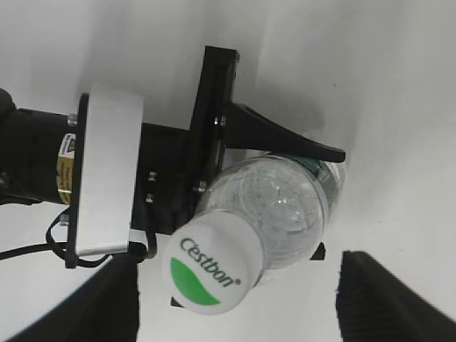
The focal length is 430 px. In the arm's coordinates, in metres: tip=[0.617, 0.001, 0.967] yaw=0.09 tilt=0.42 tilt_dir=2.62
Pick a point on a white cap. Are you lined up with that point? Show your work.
White cap: pixel (212, 256)
Spot straight below the gripper: (300, 212)
Error right in the image ≈ -0.017 m
Error up in the image ≈ -0.001 m
Image right, in the arm's axes = (cos(yaw), sin(yaw)) = (cos(0.09), sin(0.09)) = (0.996, 0.090)
Image up, in the arm's axes = (-sin(yaw), cos(yaw)) = (-0.090, 0.996)
Move = error right · image right + error up · image up = -0.017 · (0.996, 0.090) + (-0.001) · (-0.090, 0.996) = (-0.017, -0.003) m
New position = tip + move = (0.617, 0.001) + (-0.017, -0.003) = (0.600, -0.002) m
Length of the move = √((-0.017)² + (-0.003)²) = 0.017 m
Lined up (within 0.02 m)? 0.017 < 0.02, so yes
